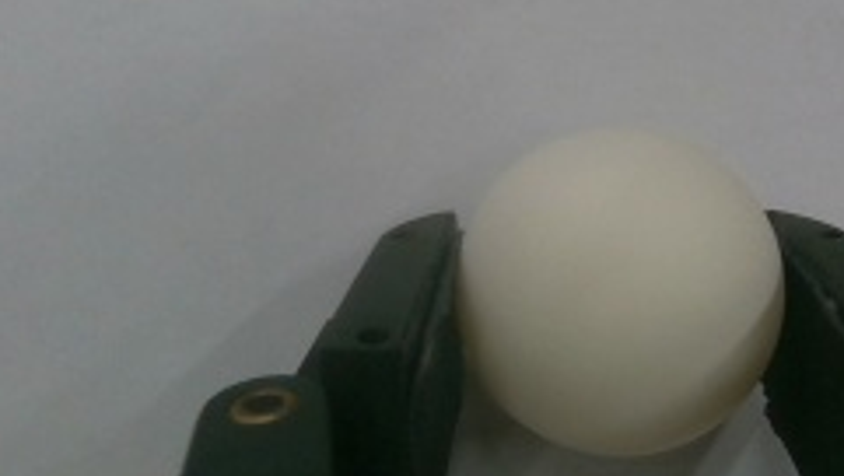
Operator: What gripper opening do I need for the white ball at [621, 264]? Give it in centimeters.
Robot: 4
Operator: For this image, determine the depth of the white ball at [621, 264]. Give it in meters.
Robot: 0.08
